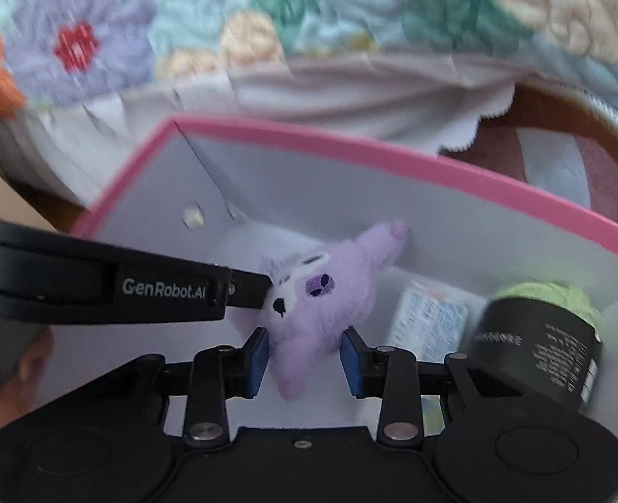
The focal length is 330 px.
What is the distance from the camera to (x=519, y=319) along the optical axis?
12.2 centimetres

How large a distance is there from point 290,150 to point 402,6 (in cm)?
9.0

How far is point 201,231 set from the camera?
24.1cm

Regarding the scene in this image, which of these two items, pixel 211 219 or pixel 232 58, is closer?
pixel 232 58

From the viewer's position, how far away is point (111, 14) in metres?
0.163

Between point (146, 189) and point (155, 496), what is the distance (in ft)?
0.599

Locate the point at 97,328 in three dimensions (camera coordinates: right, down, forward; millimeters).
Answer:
(-133, 48, 174)

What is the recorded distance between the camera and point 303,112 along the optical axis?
0.705 ft

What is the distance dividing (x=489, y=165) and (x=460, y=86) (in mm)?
72

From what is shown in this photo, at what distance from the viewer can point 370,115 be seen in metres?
0.217

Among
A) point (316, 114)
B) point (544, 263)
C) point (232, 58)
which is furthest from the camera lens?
point (316, 114)

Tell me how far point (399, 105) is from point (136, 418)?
21.9 centimetres

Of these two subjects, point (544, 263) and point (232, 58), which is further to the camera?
point (232, 58)

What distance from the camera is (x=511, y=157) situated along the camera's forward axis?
7.64 inches

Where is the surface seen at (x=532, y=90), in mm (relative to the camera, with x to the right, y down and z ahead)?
(120, -87, 133)

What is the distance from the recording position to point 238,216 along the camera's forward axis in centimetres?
25.9

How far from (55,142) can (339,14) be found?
0.290 meters

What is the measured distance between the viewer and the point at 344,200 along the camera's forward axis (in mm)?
174

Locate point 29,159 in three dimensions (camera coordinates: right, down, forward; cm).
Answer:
(-33.8, -11.5, 28.4)

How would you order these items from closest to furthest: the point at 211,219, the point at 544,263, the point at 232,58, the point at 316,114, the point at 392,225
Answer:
the point at 544,263 → the point at 392,225 → the point at 232,58 → the point at 316,114 → the point at 211,219

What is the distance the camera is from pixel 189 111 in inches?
8.87

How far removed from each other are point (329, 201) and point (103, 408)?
15.1cm

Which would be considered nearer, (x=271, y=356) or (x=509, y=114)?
(x=271, y=356)
